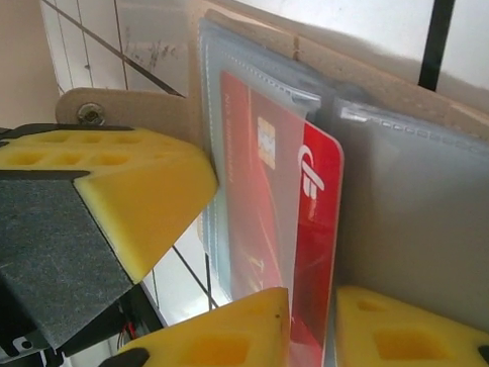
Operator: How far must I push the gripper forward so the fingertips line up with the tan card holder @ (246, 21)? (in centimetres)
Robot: 4.9
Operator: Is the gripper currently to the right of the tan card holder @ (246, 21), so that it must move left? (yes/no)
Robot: Yes
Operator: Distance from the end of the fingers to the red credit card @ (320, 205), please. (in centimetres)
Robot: 2.9
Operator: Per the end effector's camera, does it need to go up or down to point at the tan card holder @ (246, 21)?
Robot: up
